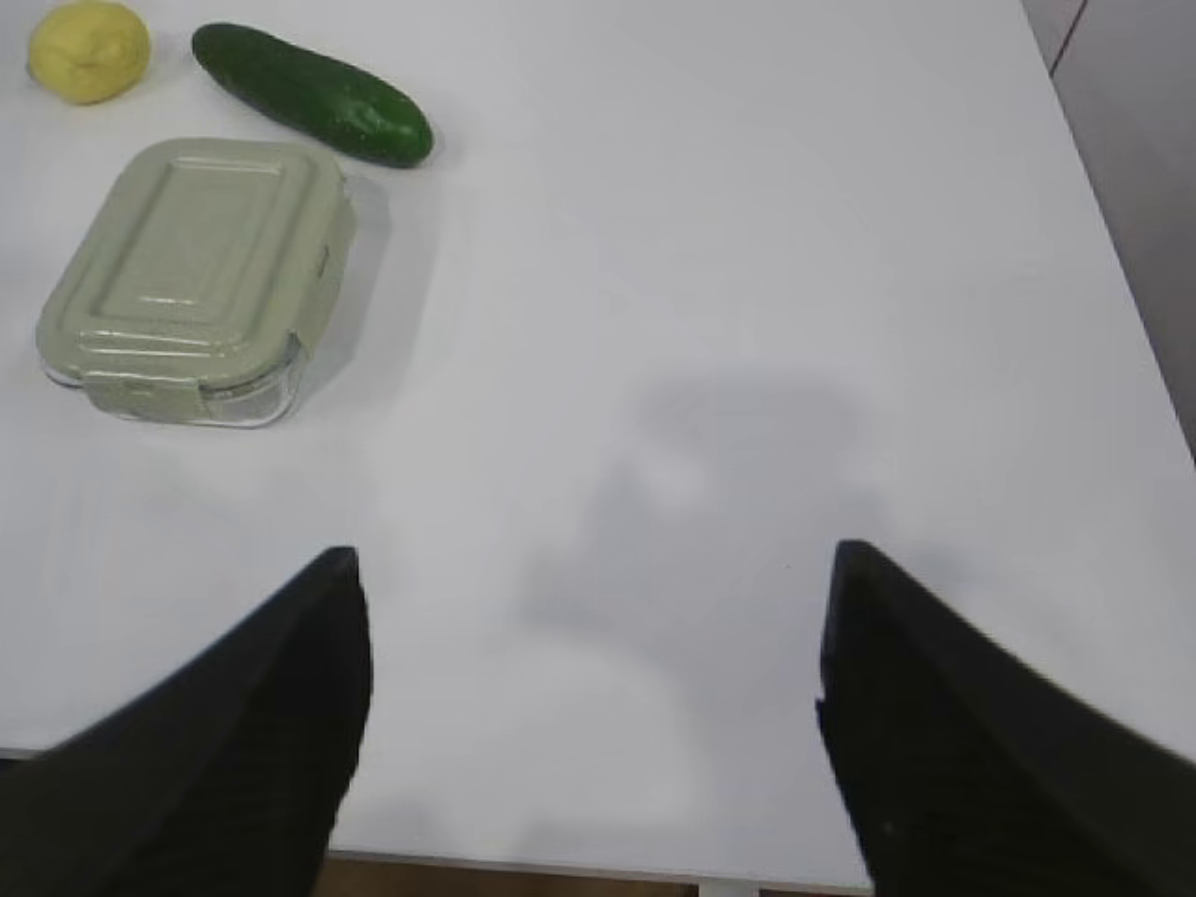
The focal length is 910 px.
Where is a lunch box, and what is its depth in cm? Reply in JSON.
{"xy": [199, 279], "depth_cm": 38.2}
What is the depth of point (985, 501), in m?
0.40
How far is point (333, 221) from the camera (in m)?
0.41
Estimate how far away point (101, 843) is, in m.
0.06
